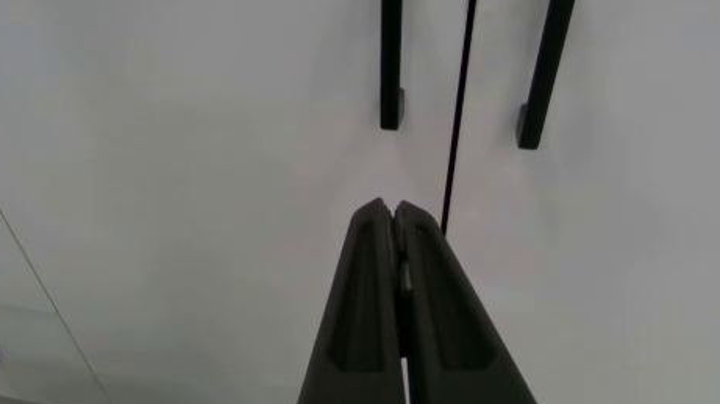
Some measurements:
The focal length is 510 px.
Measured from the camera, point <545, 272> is 0.363 meters away.
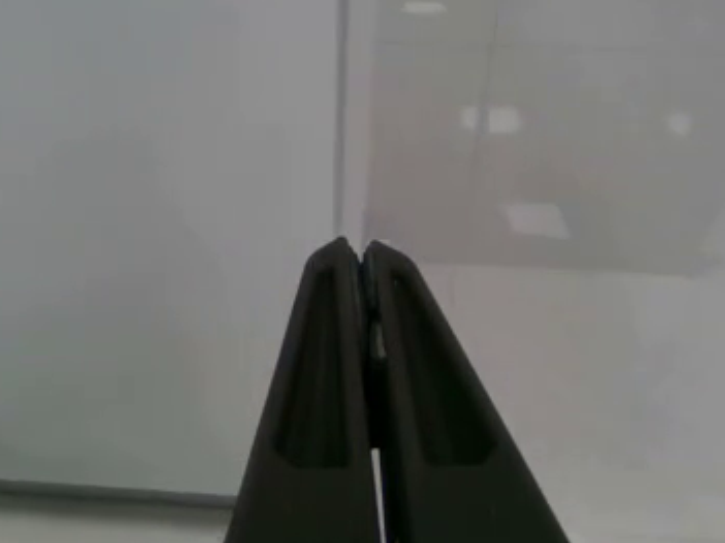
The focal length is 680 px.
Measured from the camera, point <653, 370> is 0.963 meters away.
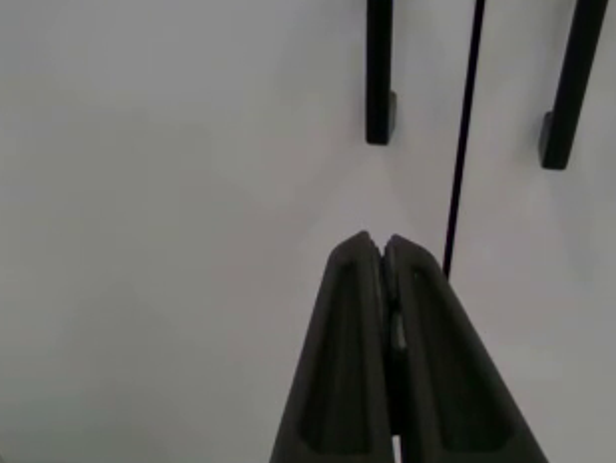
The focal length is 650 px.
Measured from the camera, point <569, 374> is 0.377 meters away.
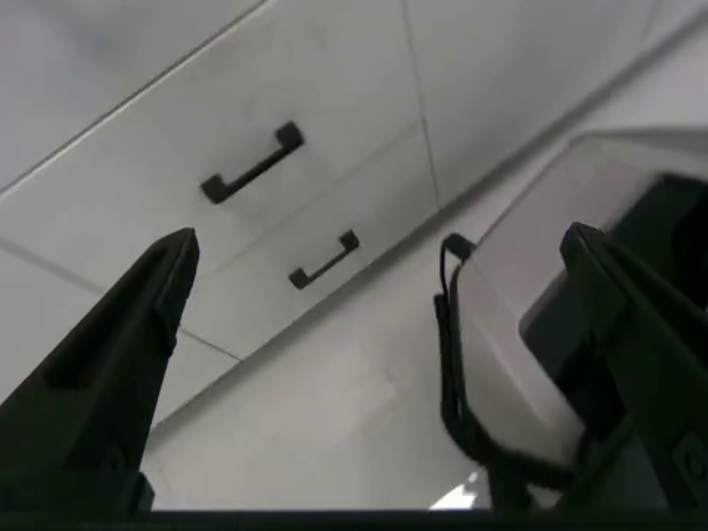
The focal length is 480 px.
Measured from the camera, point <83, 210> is 0.365 meters away.
